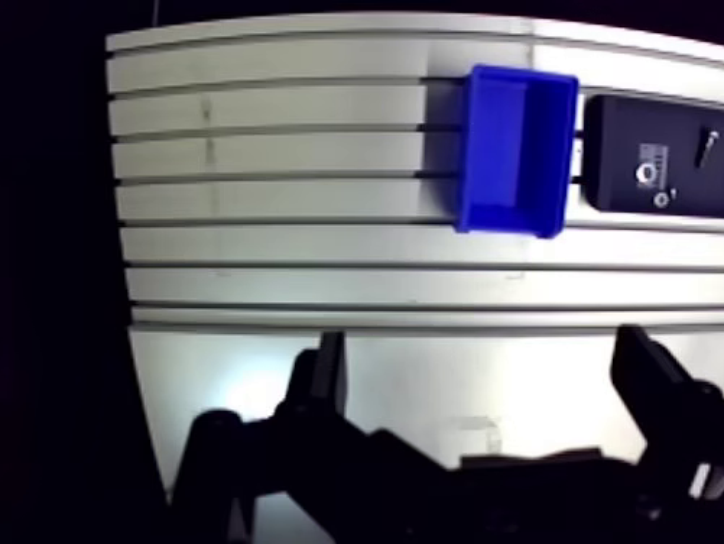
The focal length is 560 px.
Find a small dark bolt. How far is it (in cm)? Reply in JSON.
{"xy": [707, 143], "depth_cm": 54.5}
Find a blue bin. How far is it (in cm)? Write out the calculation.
Position in the image: (515, 129)
Edges: (459, 147), (572, 157)
Size in pixels = sqrt((572 - 459)**2 + (157 - 147)**2) = 113 px
Real size ~ 10.9 cm
Distance = focal length * real size / size in pixels = 560 * 10.9 / 113 = 54.0 cm
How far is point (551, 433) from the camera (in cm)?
66.2
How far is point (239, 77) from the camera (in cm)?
55.1
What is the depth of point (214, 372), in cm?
64.4
